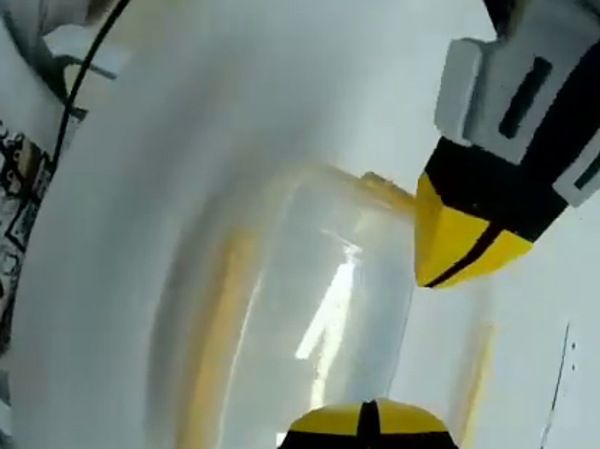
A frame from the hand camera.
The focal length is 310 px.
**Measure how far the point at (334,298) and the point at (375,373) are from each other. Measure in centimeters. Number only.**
6.3

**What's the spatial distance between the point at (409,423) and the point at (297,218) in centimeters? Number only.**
15.1

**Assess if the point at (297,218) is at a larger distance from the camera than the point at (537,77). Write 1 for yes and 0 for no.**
1

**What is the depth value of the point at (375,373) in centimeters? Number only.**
19.4

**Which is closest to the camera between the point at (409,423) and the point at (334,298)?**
point at (409,423)

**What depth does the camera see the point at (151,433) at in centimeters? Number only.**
14.6

